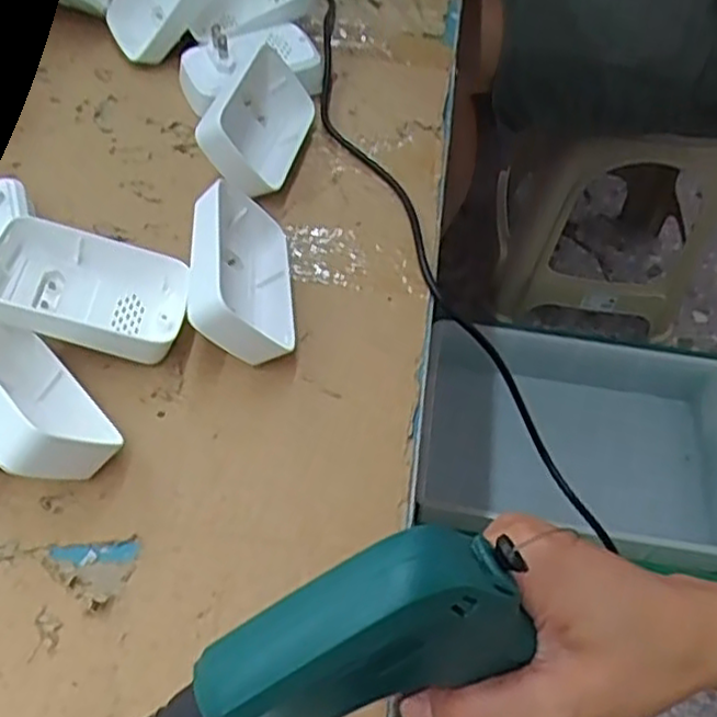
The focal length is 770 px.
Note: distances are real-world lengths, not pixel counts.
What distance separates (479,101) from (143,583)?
2.404 feet

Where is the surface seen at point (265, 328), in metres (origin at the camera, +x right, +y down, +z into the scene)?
(-0.049, -0.016, 0.409)

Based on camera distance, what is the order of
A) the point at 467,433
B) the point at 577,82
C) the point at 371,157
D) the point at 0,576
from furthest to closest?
the point at 467,433
the point at 577,82
the point at 371,157
the point at 0,576

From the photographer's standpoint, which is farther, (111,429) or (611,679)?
(111,429)

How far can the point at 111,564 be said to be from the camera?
0.340m

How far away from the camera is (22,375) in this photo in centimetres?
38.5

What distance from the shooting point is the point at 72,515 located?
0.351 metres

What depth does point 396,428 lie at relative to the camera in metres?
0.384

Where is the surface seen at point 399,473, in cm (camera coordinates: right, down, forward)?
(2.0, 5.5, 37.1)

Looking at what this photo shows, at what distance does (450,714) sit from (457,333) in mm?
977

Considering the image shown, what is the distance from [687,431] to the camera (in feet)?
4.022

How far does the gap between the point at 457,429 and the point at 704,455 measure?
0.390 metres

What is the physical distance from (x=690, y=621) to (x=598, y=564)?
40 millimetres

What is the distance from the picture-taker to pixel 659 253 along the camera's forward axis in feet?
4.917

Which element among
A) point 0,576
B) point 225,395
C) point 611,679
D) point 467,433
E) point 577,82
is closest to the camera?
point 611,679

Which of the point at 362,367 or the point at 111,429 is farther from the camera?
the point at 362,367

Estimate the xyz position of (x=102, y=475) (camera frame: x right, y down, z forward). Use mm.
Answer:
(-121, 55, 363)

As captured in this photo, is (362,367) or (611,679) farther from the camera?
(362,367)

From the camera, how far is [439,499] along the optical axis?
107.5 centimetres

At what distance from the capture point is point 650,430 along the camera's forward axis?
4.070 ft

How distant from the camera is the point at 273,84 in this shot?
500 mm

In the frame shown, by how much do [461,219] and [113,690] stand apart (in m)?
1.210

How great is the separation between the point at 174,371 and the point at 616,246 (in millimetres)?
1267
